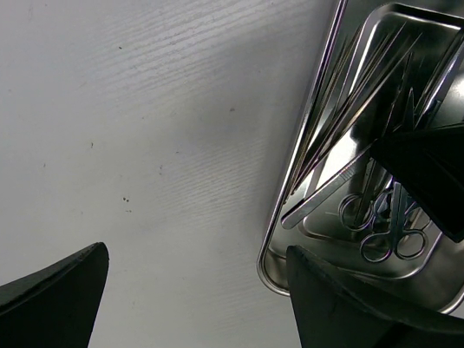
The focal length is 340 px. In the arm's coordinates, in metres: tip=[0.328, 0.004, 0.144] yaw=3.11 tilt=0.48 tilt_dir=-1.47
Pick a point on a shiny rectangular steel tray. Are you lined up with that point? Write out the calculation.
Shiny rectangular steel tray: at (437, 279)
Going straight down, the gripper lands at: (215, 168)
Gap right in the picture ≈ 0.182 m
Gap up in the picture ≈ -0.082 m
Picture right, in the arm's axes = (cos(yaw), sin(yaw)) = (cos(3.11), sin(3.11)) = (-1.000, 0.032)
Picture up, in the arm's axes = (-sin(yaw), cos(yaw)) = (-0.032, -1.000)
Move = gap right × picture right + gap up × picture up = 0.182 × (-1.000, 0.032) + (-0.082) × (-0.032, -1.000) = (-0.179, 0.088) m
New position = tip + move = (0.328, 0.004) + (-0.179, 0.088) = (0.149, 0.092) m
Distance to move = √((-0.179)² + 0.088²) = 0.199 m
Lined up (within 0.02 m)? 0.199 ≥ 0.02, so no
